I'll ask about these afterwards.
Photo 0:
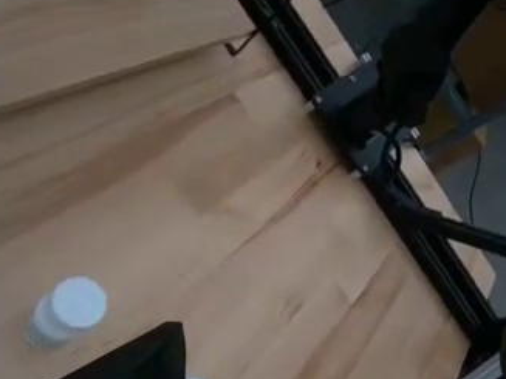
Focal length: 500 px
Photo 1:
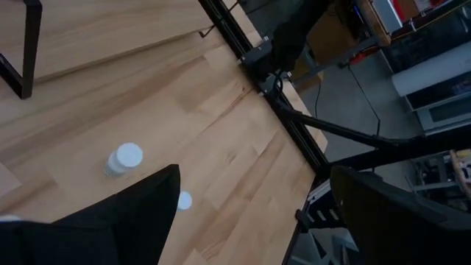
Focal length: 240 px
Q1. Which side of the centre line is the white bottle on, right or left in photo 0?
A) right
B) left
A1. B

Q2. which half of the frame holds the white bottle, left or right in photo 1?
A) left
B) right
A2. A

